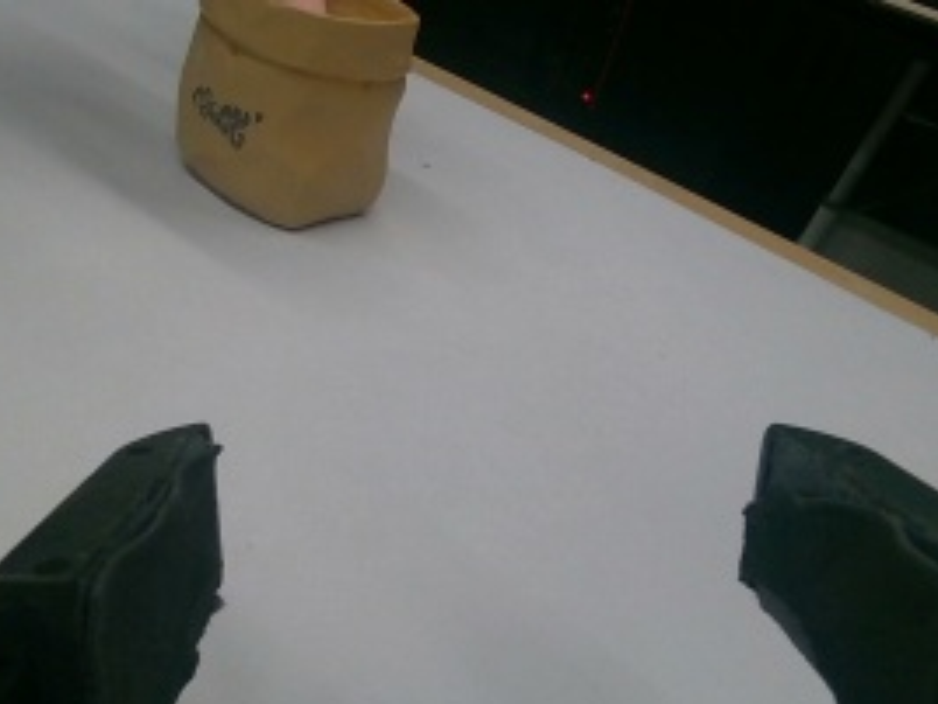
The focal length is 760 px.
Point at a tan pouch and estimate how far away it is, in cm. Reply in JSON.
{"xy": [285, 120], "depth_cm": 26.1}
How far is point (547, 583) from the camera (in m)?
0.185
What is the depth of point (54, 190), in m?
0.268
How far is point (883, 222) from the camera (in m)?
1.508
